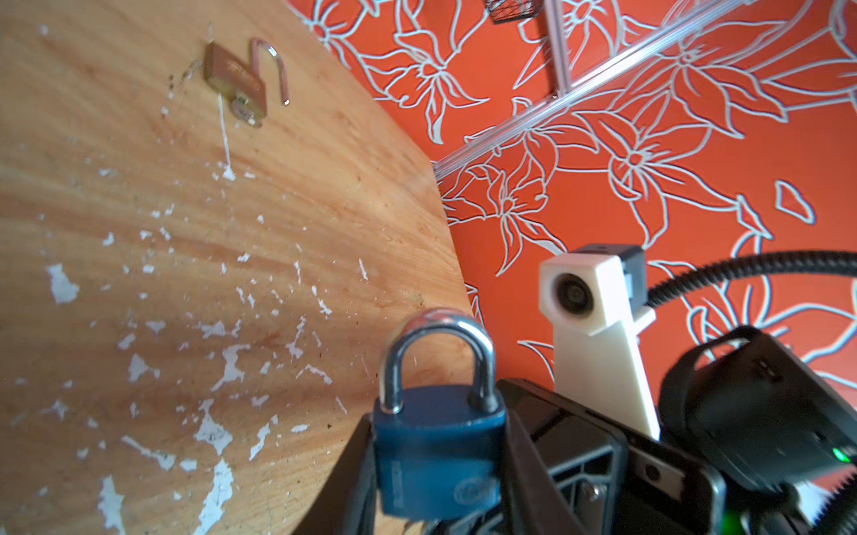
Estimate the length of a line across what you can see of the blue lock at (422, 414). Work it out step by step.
True span ≈ 3.6 cm
Edges: (371, 414), (505, 414)
Span in pixels = 505 − 371 = 134 px
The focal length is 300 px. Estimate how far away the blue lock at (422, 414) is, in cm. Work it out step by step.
Depth = focal length × true span ÷ span in pixels = 300 × 3.6 ÷ 134 = 8.1 cm
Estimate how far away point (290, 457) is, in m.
0.225
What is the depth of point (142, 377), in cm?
17.1
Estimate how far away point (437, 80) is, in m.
0.686
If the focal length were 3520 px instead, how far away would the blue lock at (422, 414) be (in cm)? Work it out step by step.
Depth = focal length × true span ÷ span in pixels = 3520 × 3.6 ÷ 134 = 94.6 cm
